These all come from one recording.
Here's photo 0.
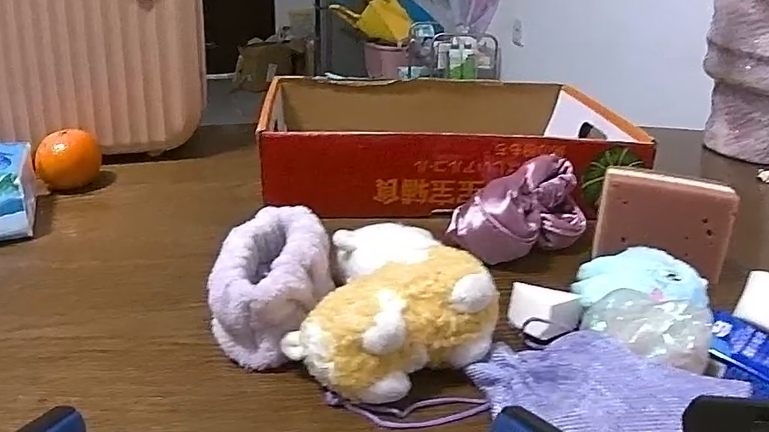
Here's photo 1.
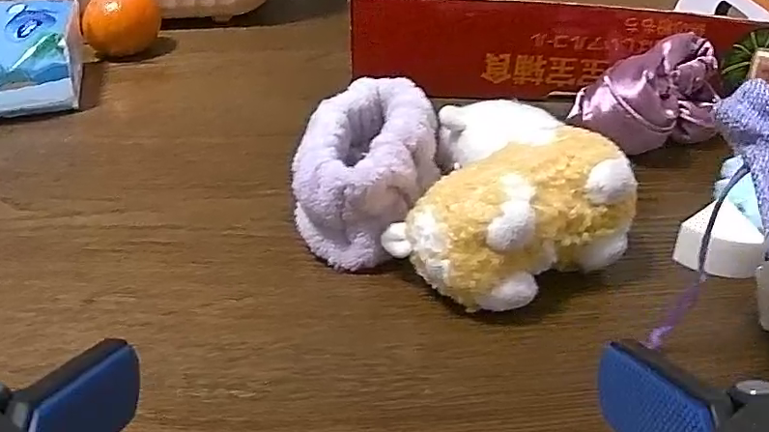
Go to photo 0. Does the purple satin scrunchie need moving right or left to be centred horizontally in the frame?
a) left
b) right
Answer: a) left
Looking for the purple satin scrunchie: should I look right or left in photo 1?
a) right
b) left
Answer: a) right
